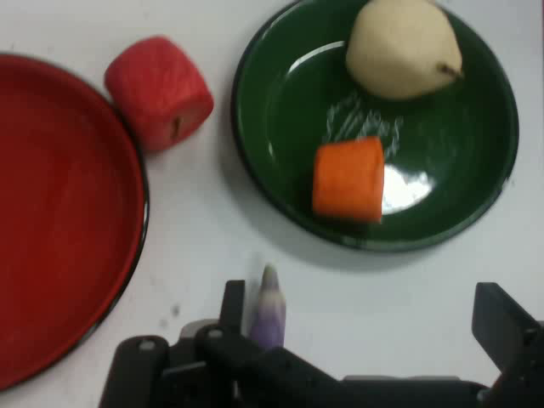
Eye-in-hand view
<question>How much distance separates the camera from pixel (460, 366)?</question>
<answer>Approximately 37.3 centimeters</answer>
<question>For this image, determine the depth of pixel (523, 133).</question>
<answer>Approximately 42.7 centimeters</answer>
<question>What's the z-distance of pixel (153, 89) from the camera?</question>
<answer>Approximately 34.9 centimeters</answer>
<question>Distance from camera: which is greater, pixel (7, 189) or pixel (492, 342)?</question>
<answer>Pixel (7, 189)</answer>
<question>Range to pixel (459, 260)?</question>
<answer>Approximately 39.4 centimeters</answer>
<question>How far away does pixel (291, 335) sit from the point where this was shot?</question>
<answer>Approximately 37.2 centimeters</answer>
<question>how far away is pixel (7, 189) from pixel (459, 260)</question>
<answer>Approximately 34.1 centimeters</answer>
